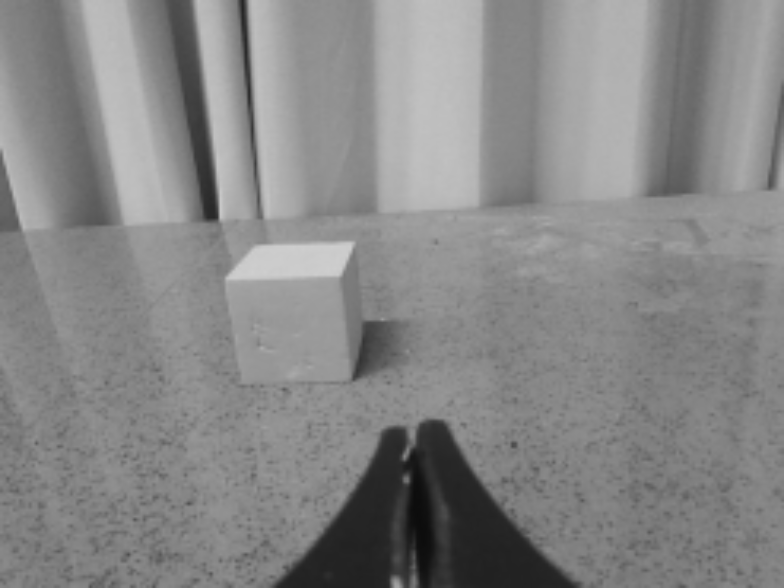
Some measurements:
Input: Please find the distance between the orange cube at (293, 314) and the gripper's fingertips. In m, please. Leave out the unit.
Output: 0.225
